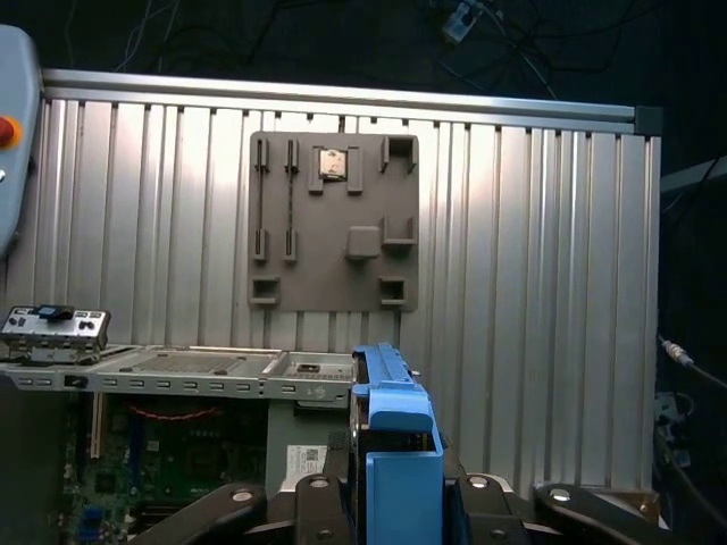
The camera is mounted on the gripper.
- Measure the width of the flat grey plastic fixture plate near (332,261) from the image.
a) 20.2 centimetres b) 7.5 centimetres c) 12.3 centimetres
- a
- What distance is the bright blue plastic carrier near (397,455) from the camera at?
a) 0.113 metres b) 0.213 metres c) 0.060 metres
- a
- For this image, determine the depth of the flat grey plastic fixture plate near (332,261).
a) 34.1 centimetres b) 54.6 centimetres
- b
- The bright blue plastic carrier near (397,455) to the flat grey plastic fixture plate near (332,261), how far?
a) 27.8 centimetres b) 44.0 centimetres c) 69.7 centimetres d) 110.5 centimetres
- b
